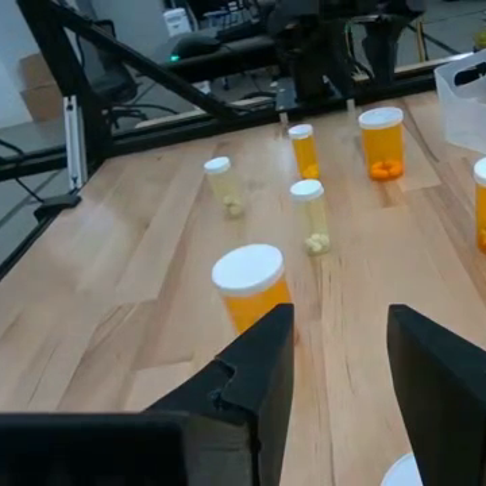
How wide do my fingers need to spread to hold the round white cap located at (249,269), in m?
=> 0.045 m
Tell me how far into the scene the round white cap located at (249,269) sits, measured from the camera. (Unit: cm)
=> 26.5 cm
